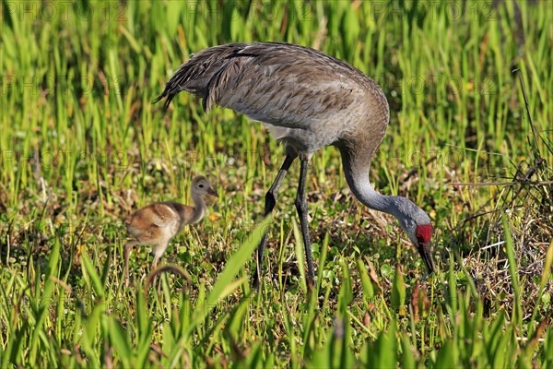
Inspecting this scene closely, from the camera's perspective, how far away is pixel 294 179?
12.5m

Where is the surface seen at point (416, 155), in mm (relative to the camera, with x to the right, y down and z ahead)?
(969, -202, 12648)

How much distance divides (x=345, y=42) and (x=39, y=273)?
21.6 feet

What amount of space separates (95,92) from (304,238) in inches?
183

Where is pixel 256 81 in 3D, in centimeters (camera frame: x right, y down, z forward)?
(-11, -57, 1006)

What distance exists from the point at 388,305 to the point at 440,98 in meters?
4.76

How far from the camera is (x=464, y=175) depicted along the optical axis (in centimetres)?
1200

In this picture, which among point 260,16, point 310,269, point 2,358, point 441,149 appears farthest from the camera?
point 260,16

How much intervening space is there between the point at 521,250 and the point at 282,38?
5794mm

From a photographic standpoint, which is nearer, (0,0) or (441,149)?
(441,149)

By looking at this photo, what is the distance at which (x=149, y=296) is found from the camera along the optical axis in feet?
28.9

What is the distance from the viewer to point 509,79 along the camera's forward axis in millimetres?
14320

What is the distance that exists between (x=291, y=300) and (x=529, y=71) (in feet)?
18.5

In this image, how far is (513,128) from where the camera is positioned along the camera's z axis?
13.4 metres

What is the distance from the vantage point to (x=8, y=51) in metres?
14.0

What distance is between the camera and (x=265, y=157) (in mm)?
13187

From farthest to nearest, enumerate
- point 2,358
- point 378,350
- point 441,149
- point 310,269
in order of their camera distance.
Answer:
point 441,149 > point 310,269 > point 2,358 > point 378,350

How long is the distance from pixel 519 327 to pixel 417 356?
23.6 inches

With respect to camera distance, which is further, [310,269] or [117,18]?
[117,18]

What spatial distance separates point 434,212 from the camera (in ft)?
37.9

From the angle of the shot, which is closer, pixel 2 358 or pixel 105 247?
pixel 2 358

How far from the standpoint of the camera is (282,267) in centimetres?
1016

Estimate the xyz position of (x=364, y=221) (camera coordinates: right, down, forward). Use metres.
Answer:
(0.53, 0.22, 10.90)
